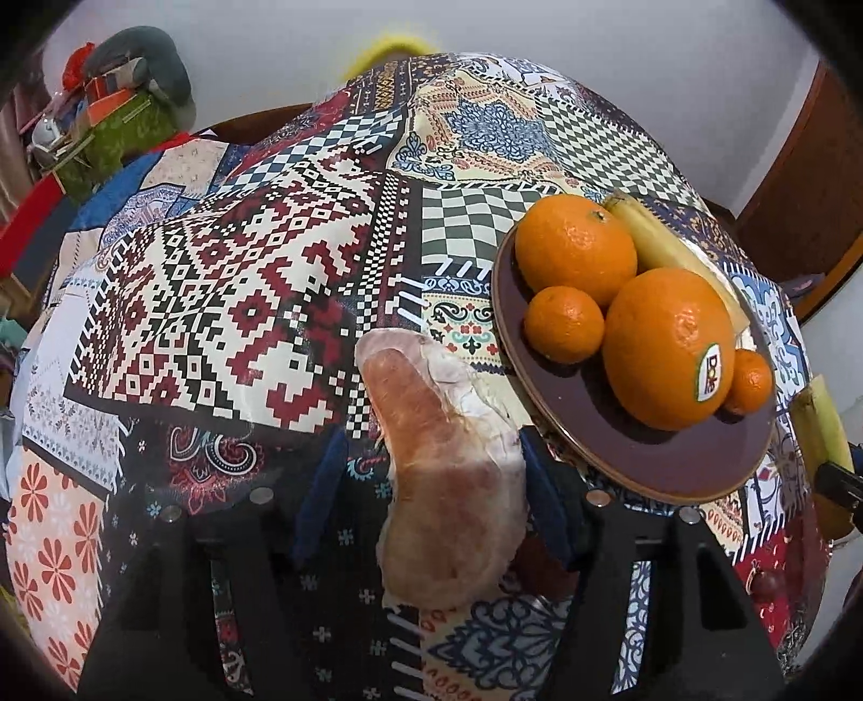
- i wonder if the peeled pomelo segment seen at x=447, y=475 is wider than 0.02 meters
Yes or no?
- yes
